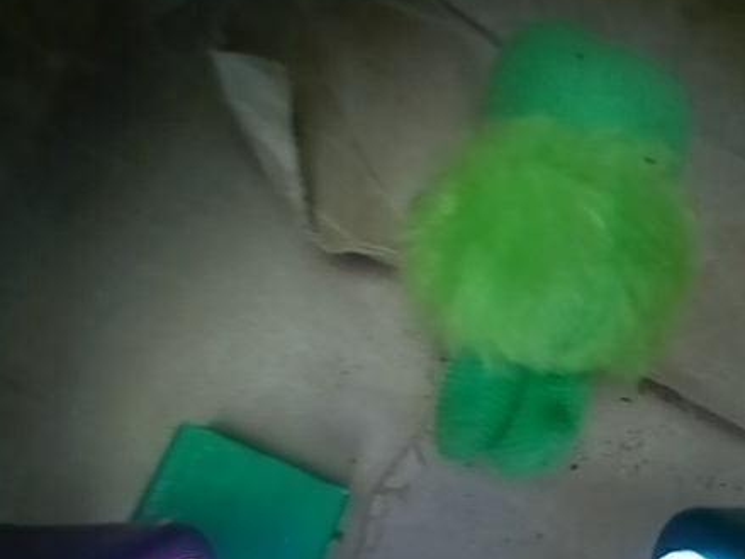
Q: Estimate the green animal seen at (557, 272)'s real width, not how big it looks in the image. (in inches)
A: 1.7 inches
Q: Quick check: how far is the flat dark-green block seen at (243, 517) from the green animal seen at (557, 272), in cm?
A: 6.0 centimetres
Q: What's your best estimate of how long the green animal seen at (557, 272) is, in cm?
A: 7.3 centimetres
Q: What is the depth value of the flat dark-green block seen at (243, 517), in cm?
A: 8.7 centimetres
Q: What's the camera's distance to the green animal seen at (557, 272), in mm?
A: 77 millimetres
